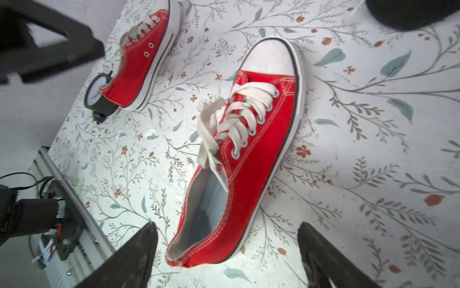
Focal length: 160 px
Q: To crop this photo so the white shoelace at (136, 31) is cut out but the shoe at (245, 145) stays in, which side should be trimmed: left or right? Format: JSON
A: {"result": "left"}
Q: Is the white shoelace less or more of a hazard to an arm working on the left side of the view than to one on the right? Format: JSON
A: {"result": "more"}
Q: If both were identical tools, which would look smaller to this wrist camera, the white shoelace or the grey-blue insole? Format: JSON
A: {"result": "the white shoelace"}
